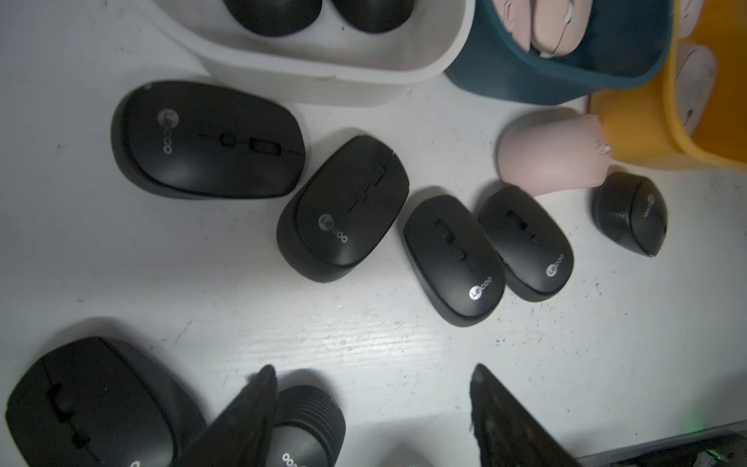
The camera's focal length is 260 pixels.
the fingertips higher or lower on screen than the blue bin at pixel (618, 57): lower
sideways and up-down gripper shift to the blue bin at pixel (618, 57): right: 20 cm, up: 11 cm
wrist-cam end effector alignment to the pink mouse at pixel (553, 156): right: 14 cm, up: 4 cm
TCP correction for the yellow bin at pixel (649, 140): right: 23 cm, up: 5 cm
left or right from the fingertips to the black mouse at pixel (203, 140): left
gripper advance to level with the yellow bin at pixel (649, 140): 16 cm
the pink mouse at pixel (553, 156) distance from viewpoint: 20 cm
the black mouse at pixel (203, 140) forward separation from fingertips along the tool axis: 8 cm
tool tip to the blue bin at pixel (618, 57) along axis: 18 cm
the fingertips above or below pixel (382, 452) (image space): above
